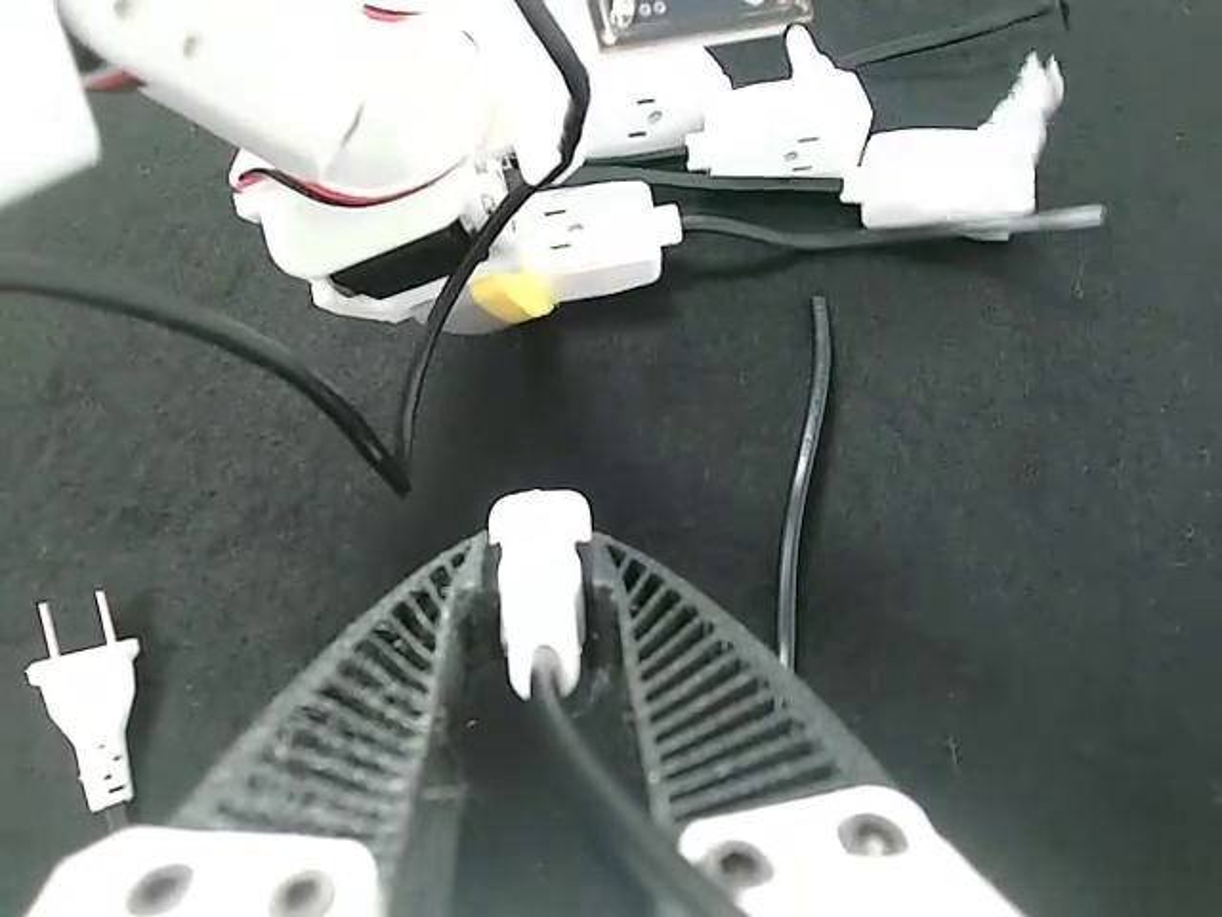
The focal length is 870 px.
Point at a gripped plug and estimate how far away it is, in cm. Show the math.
Location: (539, 587)
Edge pixels: (500, 597), (583, 588)
Apparent span = √((583 - 500)² + (597 - 588)²) = 83 px
True span ≈ 1.2 cm
Depth = focal length × true span / apparent span = 870 × 1.2 / 83 = 12.6 cm
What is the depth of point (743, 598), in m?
0.23
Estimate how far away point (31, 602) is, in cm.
23.5
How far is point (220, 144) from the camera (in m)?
0.29
